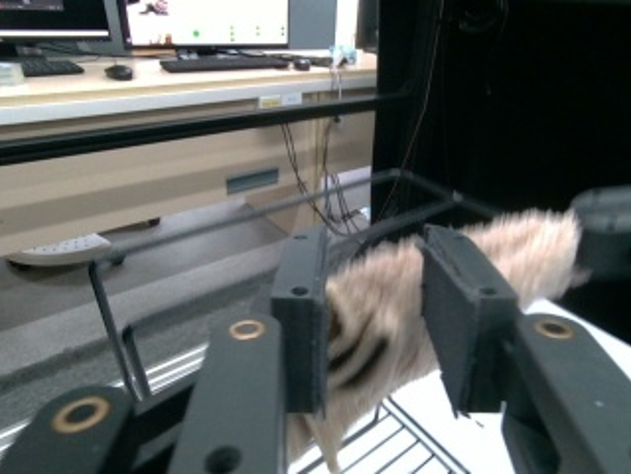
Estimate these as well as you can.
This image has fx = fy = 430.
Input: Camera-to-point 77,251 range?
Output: 1.6m
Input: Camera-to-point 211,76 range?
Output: 1.4m
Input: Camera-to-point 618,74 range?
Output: 1.0m
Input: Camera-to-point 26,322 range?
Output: 1.4m
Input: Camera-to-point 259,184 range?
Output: 1.6m
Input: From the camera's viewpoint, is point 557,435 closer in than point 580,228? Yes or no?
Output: Yes
